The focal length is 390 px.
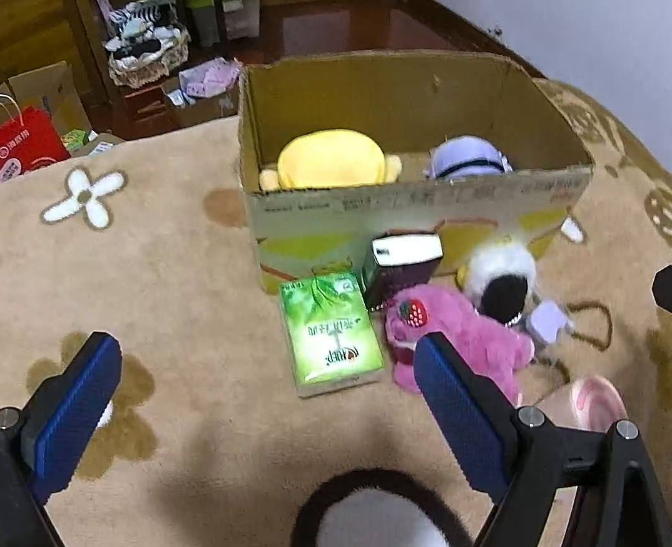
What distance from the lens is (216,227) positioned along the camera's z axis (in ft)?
1.016

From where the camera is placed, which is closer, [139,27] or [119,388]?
[119,388]

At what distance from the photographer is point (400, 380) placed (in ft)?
0.811

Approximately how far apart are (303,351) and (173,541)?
15.2cm

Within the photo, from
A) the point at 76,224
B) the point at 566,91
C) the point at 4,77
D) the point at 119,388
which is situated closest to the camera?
the point at 119,388

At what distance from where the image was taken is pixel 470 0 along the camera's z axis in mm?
1353

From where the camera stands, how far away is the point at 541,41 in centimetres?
113.8

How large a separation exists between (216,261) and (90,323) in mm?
114

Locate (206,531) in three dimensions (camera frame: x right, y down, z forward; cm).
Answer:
(-7.1, 16.4, 19.3)

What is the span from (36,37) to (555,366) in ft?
4.847

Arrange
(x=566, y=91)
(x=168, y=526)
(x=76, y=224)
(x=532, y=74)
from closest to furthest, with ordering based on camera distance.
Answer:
(x=168, y=526) → (x=76, y=224) → (x=566, y=91) → (x=532, y=74)

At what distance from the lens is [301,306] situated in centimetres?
24.3

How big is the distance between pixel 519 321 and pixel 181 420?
24.6 centimetres

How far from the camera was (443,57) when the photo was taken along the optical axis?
28.1cm

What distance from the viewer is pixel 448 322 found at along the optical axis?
23.4cm

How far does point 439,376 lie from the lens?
0.329ft

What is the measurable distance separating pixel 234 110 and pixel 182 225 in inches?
33.73

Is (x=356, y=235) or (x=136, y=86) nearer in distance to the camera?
(x=356, y=235)

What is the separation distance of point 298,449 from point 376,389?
6.4 cm

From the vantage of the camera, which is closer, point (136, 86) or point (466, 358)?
point (466, 358)

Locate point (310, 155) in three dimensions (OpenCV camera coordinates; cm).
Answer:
(-1.9, -9.2, 29.2)

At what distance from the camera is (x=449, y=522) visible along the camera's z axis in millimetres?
206

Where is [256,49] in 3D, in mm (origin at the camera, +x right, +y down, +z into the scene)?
(-289, -882, 1325)
